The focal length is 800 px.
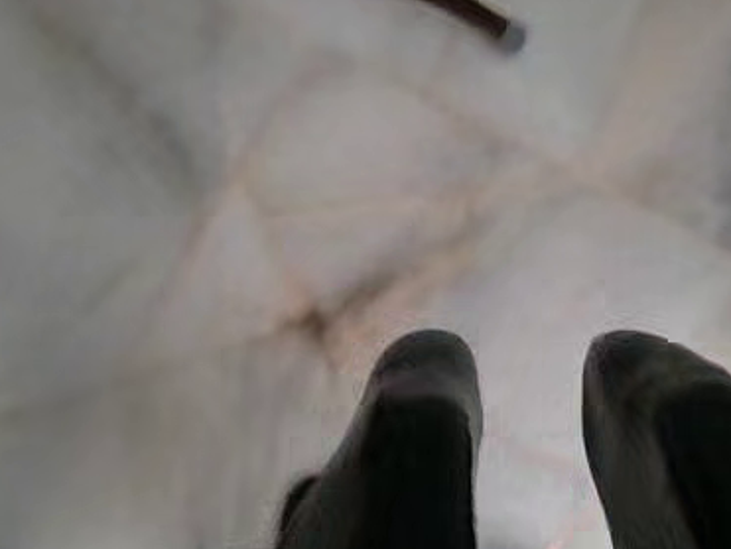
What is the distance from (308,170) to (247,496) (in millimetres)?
277

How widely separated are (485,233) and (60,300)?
14.25 inches

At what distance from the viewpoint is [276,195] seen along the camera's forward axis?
0.688 meters

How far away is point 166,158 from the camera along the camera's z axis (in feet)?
2.307

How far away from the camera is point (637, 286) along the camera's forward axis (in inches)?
25.87

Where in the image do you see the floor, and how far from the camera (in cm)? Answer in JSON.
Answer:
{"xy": [140, 176], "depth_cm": 70.2}

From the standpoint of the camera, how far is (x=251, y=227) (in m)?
0.684

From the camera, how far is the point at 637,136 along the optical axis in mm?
686

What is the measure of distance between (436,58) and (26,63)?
0.386m

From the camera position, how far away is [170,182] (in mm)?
698

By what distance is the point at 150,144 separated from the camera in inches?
27.91

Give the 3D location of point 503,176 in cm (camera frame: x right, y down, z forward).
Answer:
(11.9, -8.4, 68.1)

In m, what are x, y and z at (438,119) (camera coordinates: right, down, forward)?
(0.064, -0.135, 0.694)

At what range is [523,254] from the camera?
0.667 meters

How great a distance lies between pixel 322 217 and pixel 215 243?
0.092 meters
